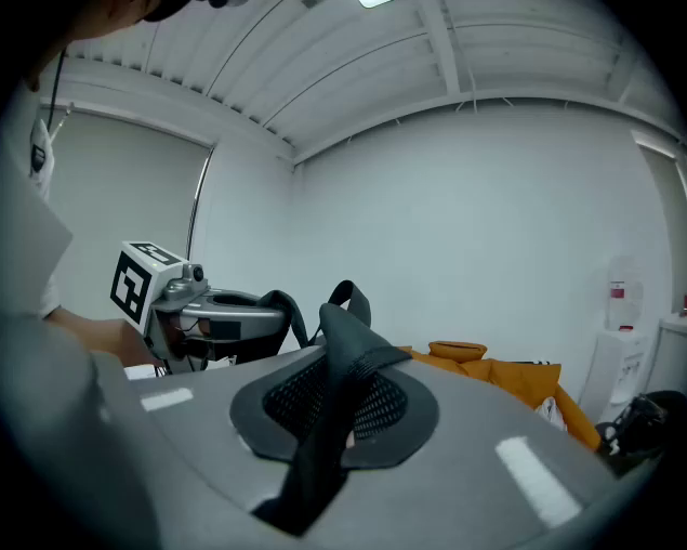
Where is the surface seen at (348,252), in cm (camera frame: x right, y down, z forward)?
(5.0, -20.7, 150.6)

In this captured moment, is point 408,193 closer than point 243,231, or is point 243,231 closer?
point 408,193

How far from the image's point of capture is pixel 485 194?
899mm

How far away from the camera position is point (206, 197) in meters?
1.16

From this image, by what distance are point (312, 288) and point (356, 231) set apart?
29.91 inches

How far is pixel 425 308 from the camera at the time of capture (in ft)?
3.69

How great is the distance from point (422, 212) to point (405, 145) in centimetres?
72.2

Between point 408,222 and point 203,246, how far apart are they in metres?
1.78

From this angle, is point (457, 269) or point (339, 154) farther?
point (339, 154)

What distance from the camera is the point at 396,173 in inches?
50.41

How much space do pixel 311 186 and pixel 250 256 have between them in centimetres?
109.4

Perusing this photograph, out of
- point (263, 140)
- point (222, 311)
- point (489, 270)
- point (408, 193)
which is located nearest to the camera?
point (222, 311)

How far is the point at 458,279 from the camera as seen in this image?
1013 millimetres

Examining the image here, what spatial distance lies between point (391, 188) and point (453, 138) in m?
0.75

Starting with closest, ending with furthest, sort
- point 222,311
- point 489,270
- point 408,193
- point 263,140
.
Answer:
point 222,311
point 489,270
point 408,193
point 263,140

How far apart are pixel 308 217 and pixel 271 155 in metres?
0.96

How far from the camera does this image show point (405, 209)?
48.83 inches

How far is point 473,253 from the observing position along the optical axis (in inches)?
37.89

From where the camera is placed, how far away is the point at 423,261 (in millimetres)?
1152

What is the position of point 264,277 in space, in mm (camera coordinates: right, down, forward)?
(-855, 32, 1670)

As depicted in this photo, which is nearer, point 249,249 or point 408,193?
point 408,193

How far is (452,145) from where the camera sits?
3.273 feet

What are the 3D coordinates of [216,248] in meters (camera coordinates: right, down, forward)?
(-1.171, -0.238, 1.279)
